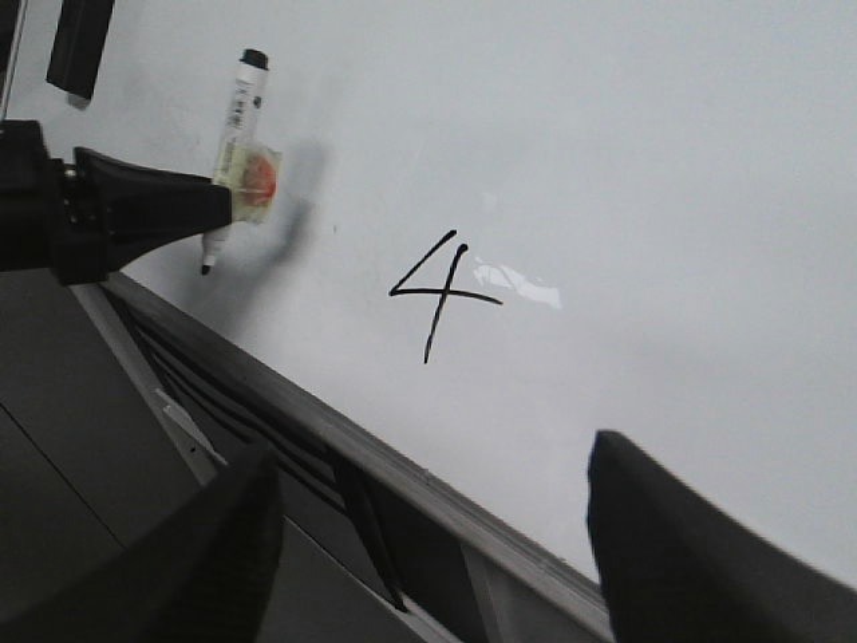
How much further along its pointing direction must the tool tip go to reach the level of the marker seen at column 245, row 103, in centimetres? 28.0 centimetres
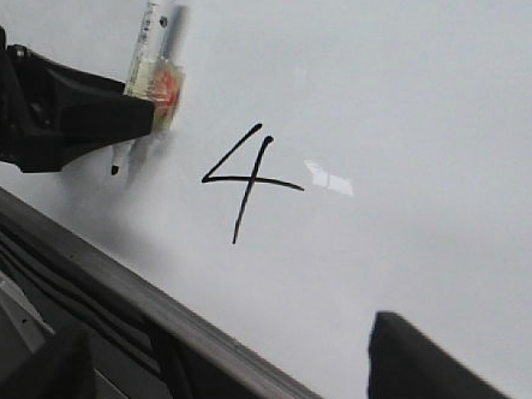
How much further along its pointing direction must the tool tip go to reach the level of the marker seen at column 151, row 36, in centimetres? 28.5 centimetres
